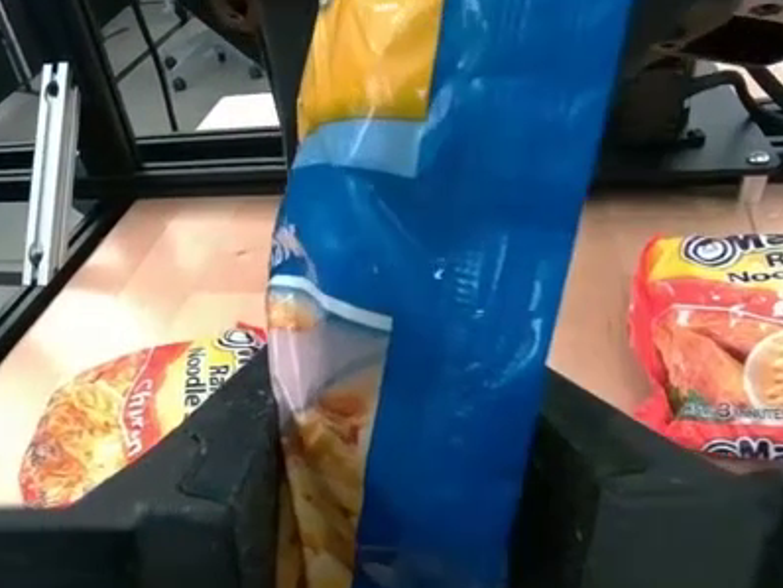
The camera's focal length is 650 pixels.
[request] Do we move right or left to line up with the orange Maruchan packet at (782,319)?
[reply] right
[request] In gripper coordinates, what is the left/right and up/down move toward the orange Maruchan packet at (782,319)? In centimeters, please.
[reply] right by 17.1 centimeters, down by 4.6 centimeters
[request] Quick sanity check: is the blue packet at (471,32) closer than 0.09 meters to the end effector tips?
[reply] yep
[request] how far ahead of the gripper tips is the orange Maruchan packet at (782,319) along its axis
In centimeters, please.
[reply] 12.5 centimeters
